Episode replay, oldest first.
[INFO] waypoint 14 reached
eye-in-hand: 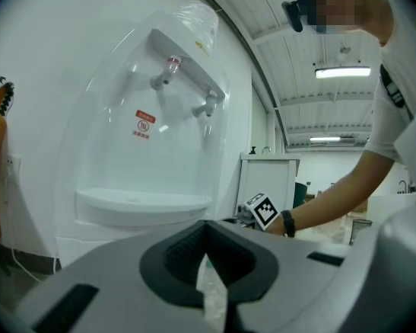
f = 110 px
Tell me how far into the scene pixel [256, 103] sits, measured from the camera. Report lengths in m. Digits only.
2.016
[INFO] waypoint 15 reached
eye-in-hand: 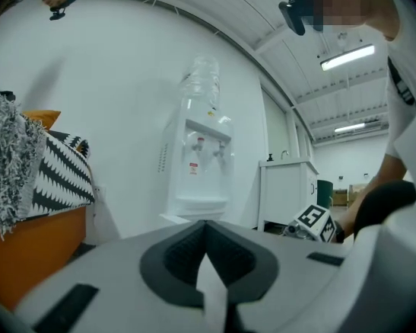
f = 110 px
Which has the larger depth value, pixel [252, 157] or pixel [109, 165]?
pixel [252, 157]
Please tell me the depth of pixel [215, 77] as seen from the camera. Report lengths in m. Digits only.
0.582
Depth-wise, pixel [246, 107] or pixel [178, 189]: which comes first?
pixel [178, 189]
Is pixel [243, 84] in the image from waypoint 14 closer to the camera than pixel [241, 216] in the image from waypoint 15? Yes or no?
No.
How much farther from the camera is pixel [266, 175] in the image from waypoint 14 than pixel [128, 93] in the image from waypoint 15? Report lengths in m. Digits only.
0.324
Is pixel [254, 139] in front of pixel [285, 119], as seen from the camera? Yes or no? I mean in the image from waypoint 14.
Yes.
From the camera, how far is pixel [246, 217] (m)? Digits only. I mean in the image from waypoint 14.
0.275
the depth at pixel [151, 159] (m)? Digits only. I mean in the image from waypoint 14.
0.181
